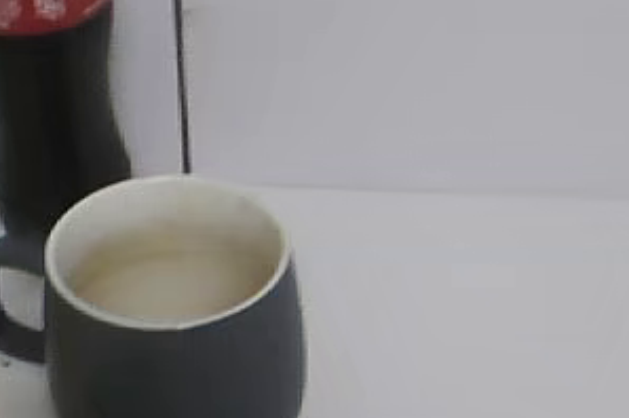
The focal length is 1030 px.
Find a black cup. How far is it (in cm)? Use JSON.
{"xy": [169, 349], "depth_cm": 29.8}
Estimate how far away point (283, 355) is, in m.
0.325
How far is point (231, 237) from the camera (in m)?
0.349
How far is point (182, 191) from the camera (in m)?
0.348
